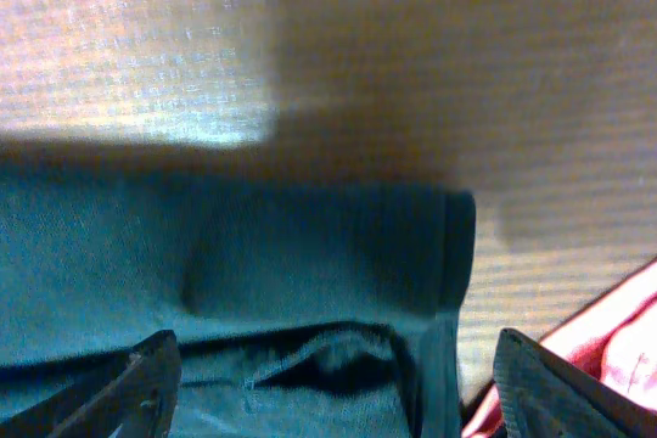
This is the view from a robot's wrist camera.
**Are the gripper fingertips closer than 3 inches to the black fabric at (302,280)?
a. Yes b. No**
a.

